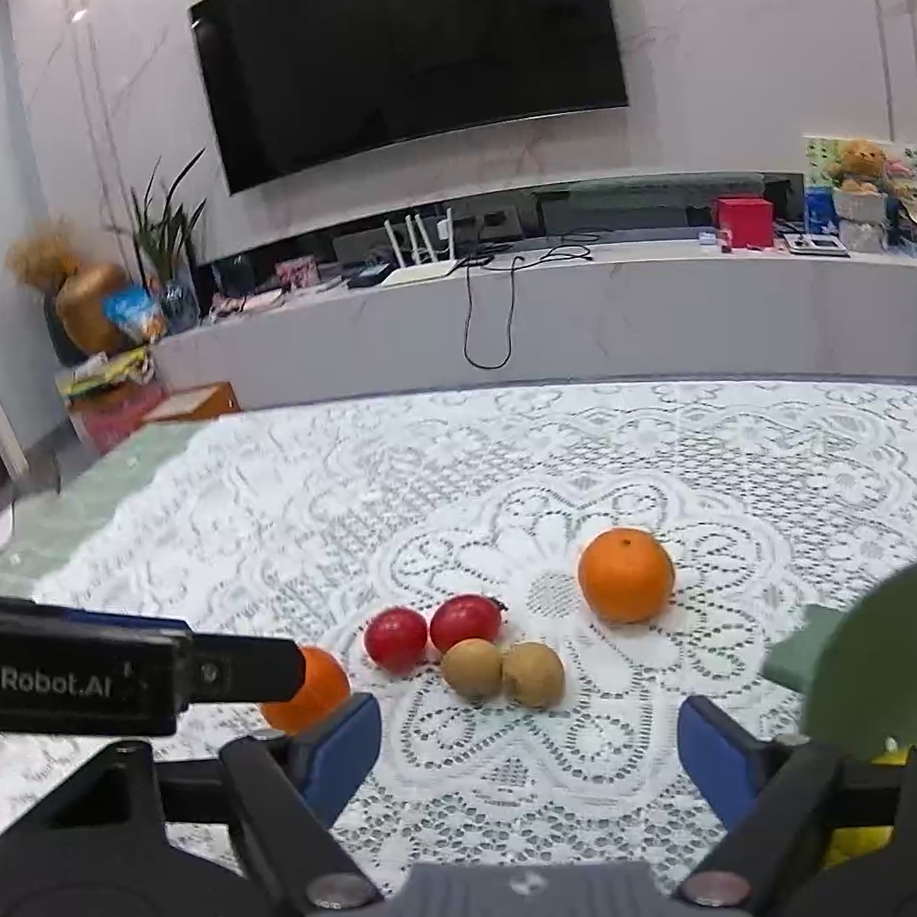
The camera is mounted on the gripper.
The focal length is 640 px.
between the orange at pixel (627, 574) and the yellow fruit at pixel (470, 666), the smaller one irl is the yellow fruit.
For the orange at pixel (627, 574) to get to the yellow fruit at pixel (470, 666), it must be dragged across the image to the left.
